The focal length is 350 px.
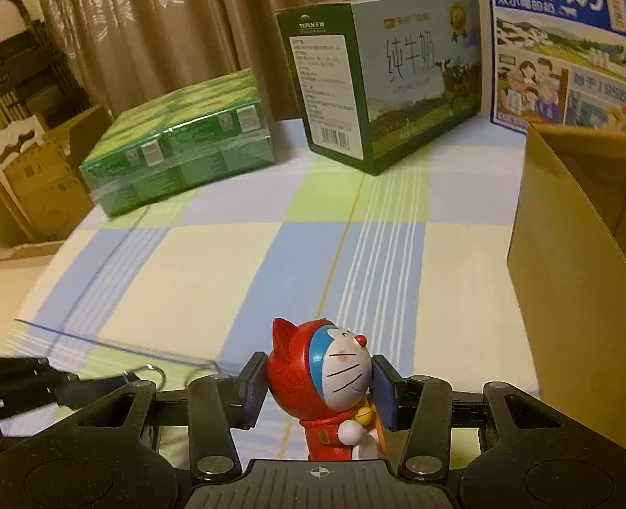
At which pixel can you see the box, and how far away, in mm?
(571, 281), 147 mm

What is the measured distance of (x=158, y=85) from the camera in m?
1.396

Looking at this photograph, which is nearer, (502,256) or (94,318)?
(502,256)

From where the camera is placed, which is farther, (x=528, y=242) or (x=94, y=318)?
(x=94, y=318)

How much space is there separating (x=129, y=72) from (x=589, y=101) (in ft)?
5.652

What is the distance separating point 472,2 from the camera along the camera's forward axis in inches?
14.73

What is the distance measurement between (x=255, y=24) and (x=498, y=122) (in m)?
1.064

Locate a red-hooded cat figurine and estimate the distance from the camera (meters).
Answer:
[320, 375], 0.114 meters

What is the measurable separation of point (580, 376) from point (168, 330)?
0.307 metres

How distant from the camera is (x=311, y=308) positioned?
0.927 ft

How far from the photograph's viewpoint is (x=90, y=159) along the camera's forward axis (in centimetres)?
41.0

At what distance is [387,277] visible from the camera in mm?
291

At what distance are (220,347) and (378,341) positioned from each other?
0.406 feet

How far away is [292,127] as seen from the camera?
56.0cm

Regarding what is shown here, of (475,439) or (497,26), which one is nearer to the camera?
(475,439)

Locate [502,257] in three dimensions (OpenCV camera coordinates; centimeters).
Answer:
(16.6, 0.0, 28.1)

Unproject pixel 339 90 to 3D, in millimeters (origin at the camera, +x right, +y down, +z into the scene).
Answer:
(28, -181, 363)

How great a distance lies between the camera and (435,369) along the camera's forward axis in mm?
223

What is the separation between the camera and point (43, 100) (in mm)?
1260
